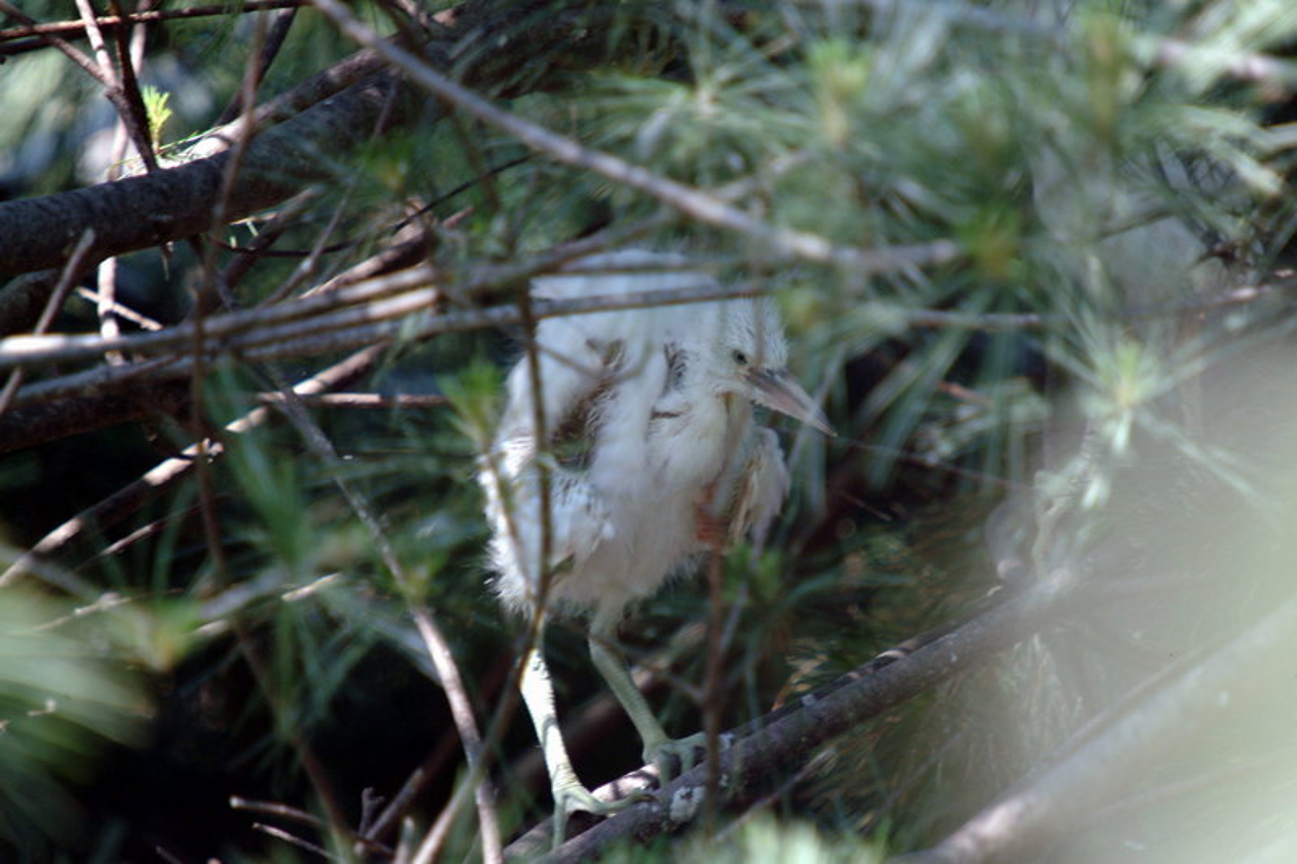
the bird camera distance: 87.1 cm.
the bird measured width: 12.7 cm.
